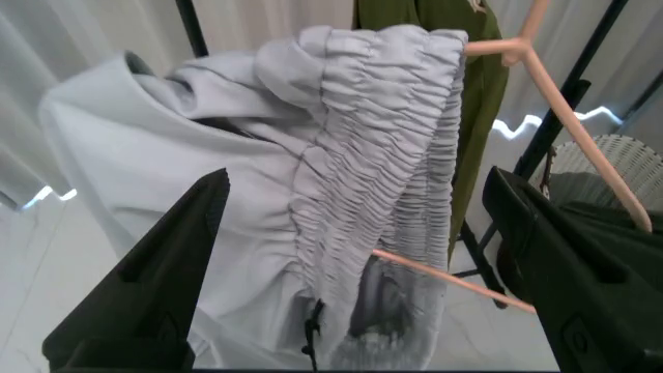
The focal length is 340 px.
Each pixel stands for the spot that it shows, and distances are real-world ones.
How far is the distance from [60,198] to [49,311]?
52.9 cm

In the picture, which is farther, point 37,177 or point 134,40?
point 37,177

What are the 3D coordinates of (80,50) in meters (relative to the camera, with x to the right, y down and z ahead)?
(-0.808, -0.449, 1.079)

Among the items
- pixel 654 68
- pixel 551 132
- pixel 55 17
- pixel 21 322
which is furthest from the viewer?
pixel 654 68

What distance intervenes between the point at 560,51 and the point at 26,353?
2.30 m

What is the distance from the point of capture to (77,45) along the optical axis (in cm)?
106.5

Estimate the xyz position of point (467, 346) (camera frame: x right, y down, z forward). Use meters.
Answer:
(0.441, 0.504, 1.065)

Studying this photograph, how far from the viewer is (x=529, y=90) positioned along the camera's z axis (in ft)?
5.04

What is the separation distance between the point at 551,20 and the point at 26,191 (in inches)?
89.64

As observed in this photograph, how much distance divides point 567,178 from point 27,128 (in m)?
1.92

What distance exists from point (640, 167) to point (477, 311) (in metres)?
0.65

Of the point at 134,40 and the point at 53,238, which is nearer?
the point at 134,40

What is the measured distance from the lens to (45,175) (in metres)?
1.40

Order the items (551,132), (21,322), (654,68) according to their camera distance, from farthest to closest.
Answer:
(654,68) > (21,322) > (551,132)

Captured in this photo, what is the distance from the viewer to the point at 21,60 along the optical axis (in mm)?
1049

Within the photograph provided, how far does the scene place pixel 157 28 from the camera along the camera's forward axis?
1060 mm

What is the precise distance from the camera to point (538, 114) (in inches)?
65.55

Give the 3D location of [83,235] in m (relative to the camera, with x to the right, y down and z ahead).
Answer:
(-1.006, 0.194, 1.364)

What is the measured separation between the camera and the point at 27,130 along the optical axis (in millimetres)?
1229

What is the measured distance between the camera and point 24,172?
1374 millimetres

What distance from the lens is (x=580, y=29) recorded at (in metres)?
1.36

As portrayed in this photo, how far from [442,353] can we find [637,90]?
141.7cm

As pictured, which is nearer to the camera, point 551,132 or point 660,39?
point 551,132
